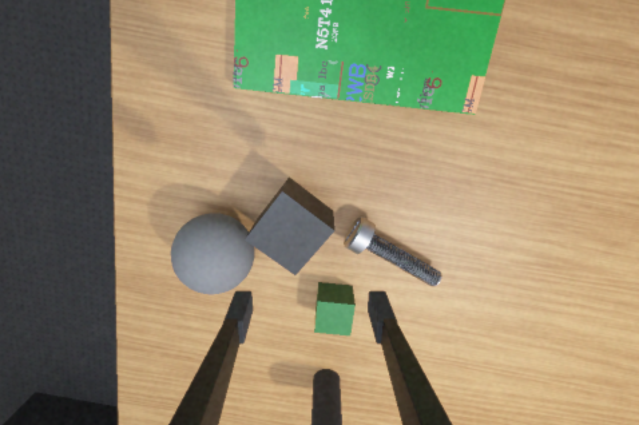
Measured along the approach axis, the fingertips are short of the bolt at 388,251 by 110 mm.
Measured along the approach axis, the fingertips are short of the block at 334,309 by 101 mm.
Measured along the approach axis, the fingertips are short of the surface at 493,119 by 129 mm.
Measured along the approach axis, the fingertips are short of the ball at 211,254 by 75 mm.
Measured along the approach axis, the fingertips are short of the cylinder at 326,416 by 76 mm.
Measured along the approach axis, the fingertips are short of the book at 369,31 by 118 mm.
